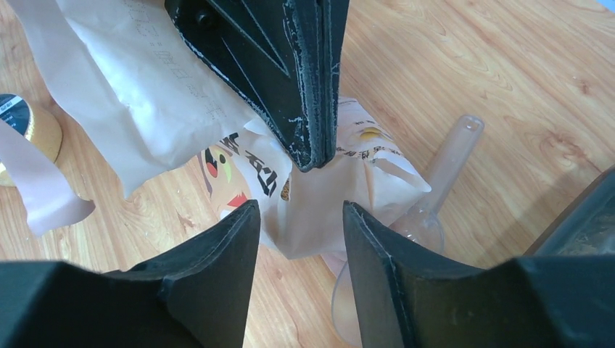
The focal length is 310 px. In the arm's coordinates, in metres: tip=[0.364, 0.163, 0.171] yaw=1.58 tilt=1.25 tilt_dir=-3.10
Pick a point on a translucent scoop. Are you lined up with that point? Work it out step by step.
Translucent scoop: at (417, 225)
Where the gripper would land, going straight down: (291, 210)
Offset right in the image ≈ 0.087 m
Offset up in the image ≈ 0.015 m (measured parallel to the ground, though from here the point appears below the landing spot)
Image right, in the arm's axes = (cos(yaw), sin(yaw)) = (cos(1.58), sin(1.58)) = (-0.009, 1.000)
Image up, in the arm's axes = (-sin(yaw), cos(yaw)) = (-1.000, -0.009)
Move = offset right × image right + offset up × image up = 0.087 × (-0.009, 1.000) + 0.015 × (-1.000, -0.009) = (-0.016, 0.087) m
New position = tip + move = (0.364, 0.163) + (-0.016, 0.087) = (0.348, 0.250) m
Length of the move = √((-0.016)² + 0.087²) = 0.088 m
Lined up (within 0.02 m)? 0.088 ≥ 0.02, so no
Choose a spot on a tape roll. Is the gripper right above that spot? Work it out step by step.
Tape roll: at (35, 123)
Where the gripper would land, going straight down: (291, 210)
Offset right in the image ≈ -0.314 m
Offset up in the image ≈ 0.139 m
Image right, in the arm's axes = (cos(yaw), sin(yaw)) = (cos(1.58), sin(1.58)) = (-0.009, 1.000)
Image up, in the arm's axes = (-sin(yaw), cos(yaw)) = (-1.000, -0.009)
Move = offset right × image right + offset up × image up = -0.314 × (-0.009, 1.000) + 0.139 × (-1.000, -0.009) = (-0.136, -0.315) m
New position = tip + move = (0.364, 0.163) + (-0.136, -0.315) = (0.228, -0.152) m
Length of the move = √((-0.136)² + (-0.315)²) = 0.343 m
Lined up (within 0.02 m)? 0.343 ≥ 0.02, so no
